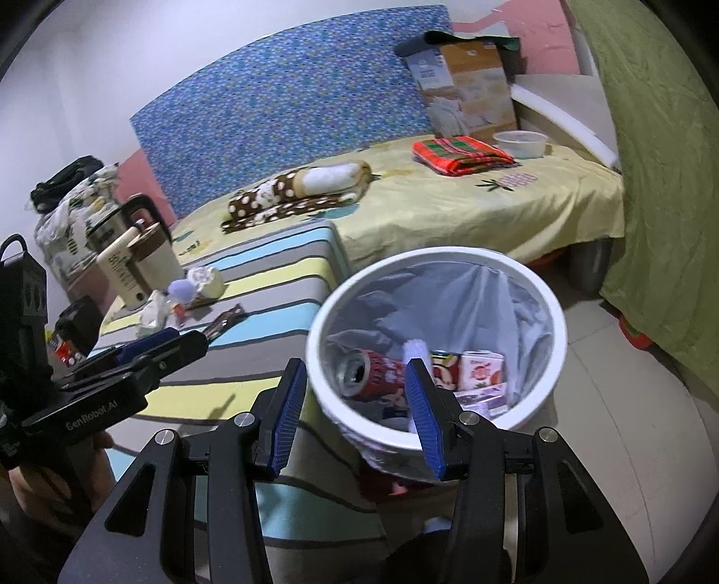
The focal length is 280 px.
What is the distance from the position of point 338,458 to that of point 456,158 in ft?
2.635

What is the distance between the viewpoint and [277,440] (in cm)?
7.3

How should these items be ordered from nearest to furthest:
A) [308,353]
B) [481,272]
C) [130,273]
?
[308,353] < [481,272] < [130,273]

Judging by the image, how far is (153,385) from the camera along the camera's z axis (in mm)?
121

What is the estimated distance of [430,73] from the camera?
0.884m

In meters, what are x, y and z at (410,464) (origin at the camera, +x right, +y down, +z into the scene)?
(0.046, 0.131, 0.187)

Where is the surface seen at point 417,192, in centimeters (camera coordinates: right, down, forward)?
(17.7, -28.2, 68.5)

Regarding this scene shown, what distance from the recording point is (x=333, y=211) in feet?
2.446

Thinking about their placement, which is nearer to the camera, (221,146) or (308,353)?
(308,353)

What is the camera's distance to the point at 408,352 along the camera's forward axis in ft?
1.024

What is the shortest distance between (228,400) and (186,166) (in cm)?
161.2

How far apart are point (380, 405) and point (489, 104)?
1.238m

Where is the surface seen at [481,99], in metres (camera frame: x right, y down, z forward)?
(0.546, -0.828, 0.838)

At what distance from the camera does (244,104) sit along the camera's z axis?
1.129 metres

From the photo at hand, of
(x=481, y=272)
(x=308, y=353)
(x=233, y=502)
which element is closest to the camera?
(x=233, y=502)

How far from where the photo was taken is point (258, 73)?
40.52 inches

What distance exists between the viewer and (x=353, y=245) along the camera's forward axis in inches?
24.15

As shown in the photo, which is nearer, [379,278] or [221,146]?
[379,278]

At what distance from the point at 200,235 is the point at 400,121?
114.9 centimetres

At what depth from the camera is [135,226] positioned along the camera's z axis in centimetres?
46.9

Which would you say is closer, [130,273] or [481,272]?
[481,272]

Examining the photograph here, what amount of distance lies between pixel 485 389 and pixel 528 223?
1.605 feet

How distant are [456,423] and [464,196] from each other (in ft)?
2.144
